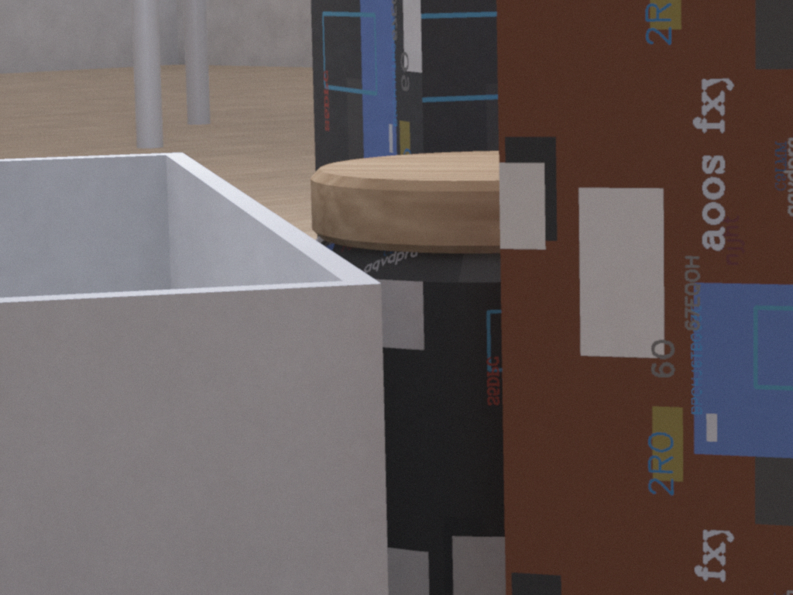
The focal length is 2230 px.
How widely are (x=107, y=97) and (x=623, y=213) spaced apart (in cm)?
313.3

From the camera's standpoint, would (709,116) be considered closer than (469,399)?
Yes

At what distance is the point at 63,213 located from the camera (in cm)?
64.3

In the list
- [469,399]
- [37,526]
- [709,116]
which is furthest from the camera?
[469,399]

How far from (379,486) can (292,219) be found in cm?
123.8

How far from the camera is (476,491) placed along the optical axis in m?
0.45

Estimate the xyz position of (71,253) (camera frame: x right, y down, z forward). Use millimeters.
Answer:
(-94, -13, 645)

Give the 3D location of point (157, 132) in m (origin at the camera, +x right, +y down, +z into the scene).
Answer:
(-0.250, -0.172, 2.331)

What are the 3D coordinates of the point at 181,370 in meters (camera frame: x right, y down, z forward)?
(-0.035, 0.012, 0.357)

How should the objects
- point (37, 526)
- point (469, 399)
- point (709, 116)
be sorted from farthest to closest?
1. point (469, 399)
2. point (37, 526)
3. point (709, 116)

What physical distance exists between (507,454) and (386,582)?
3.5cm

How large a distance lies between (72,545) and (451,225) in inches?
4.89

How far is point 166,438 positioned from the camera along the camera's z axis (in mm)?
358

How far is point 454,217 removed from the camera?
0.45 meters

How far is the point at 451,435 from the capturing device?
0.45 m

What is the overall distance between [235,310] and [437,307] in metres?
0.10

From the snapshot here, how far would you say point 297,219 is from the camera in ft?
5.24

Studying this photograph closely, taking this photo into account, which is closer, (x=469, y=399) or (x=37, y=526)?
(x=37, y=526)

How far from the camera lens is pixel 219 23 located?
4637mm

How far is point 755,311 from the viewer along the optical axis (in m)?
0.34

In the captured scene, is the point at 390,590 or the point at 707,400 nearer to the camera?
the point at 707,400

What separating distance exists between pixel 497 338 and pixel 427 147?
5.16 inches

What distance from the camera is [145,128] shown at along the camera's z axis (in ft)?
7.63
